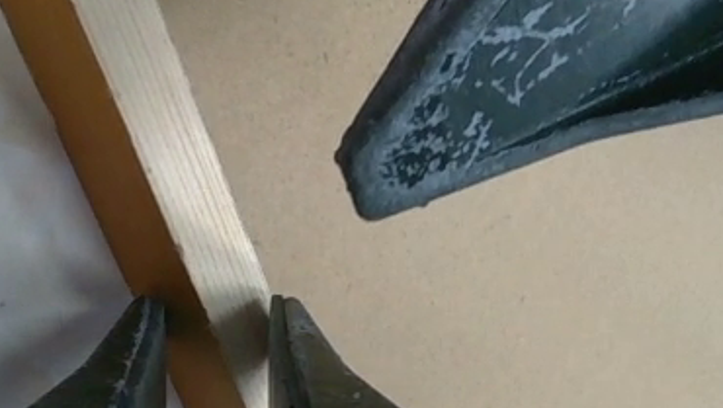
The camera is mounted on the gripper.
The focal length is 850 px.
From where the picture was taken, pixel <518, 244> is about 23.8 centimetres away.
Between pixel <675, 367> and pixel <174, 332>, the distance is 22.6 centimetres.
Looking through the camera, pixel <405, 106> is about 9.2 centimetres away.
Of pixel <174, 332> and pixel <675, 367>, the camera is closer to pixel <174, 332>.
Going straight from pixel <210, 299> to pixel <518, 244> covers 11.9 centimetres.
The estimated depth of pixel <16, 369> from the camera is 13.1 centimetres.
